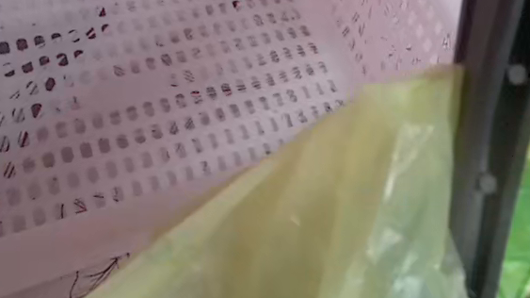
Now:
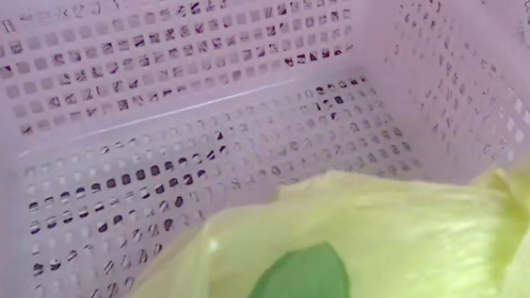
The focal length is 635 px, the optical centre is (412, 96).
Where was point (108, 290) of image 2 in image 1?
out of view
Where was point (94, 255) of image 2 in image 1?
out of view
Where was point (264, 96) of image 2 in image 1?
out of view
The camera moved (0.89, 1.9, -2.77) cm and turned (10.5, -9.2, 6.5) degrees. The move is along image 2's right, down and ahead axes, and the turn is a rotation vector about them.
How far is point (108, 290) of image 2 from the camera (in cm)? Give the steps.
Same point in image 1: out of view, so can't triangulate
Depth by eye ≈ 37.6 cm
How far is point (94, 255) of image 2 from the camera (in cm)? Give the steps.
Same point in image 1: out of view, so can't triangulate
Depth by eye ≈ 39.3 cm
